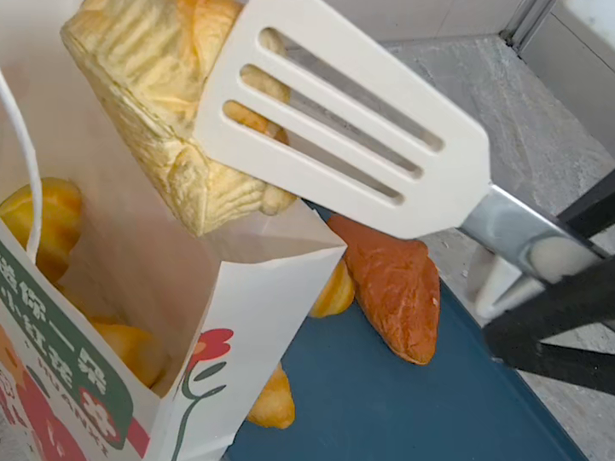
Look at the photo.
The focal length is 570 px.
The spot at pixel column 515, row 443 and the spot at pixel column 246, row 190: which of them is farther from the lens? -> The spot at pixel column 515, row 443
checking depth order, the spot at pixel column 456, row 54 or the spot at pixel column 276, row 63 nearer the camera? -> The spot at pixel column 276, row 63
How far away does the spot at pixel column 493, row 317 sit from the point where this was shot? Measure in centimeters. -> Approximately 21.2 centimetres
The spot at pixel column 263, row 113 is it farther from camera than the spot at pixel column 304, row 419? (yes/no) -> No
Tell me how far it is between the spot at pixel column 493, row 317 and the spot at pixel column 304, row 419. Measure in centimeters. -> Approximately 28.9 centimetres
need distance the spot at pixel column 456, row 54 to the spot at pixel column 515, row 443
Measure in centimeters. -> Approximately 53.4 centimetres
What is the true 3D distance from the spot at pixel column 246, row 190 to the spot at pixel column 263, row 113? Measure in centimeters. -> Approximately 2.6 centimetres
